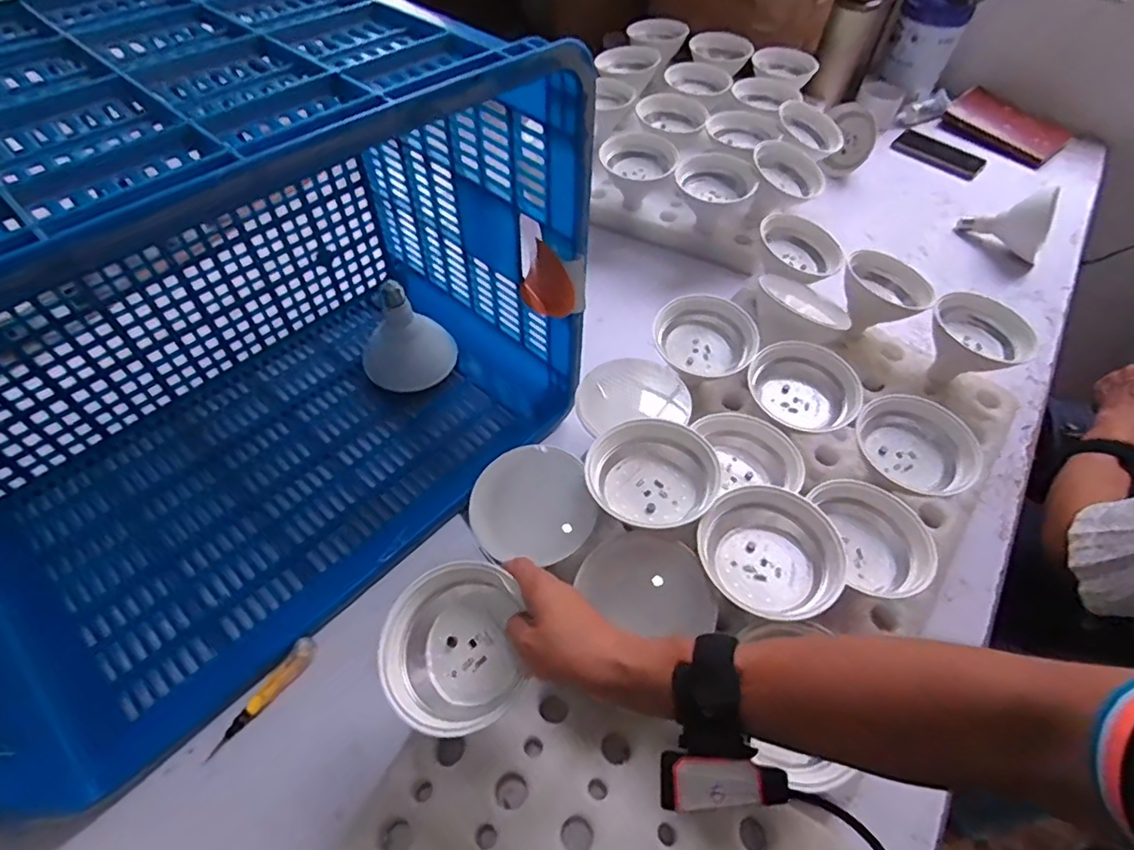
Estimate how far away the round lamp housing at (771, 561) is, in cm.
48.1
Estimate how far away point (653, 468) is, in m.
0.50
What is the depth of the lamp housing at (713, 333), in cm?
67.1
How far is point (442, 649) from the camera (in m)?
0.40
